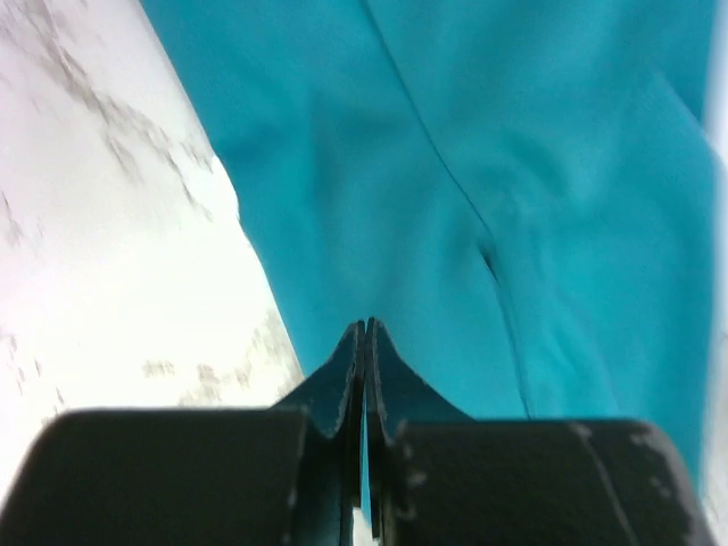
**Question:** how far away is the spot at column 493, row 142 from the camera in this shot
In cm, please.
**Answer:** 18.0 cm.

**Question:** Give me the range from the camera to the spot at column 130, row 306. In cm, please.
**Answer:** 19.2 cm.

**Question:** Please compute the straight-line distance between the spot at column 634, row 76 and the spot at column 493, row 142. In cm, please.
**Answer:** 6.1 cm.

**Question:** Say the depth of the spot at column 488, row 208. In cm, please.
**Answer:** 19.2 cm.

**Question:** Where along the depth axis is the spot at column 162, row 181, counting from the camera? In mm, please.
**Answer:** 174 mm.

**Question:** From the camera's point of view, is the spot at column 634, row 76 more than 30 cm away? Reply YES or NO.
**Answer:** NO.

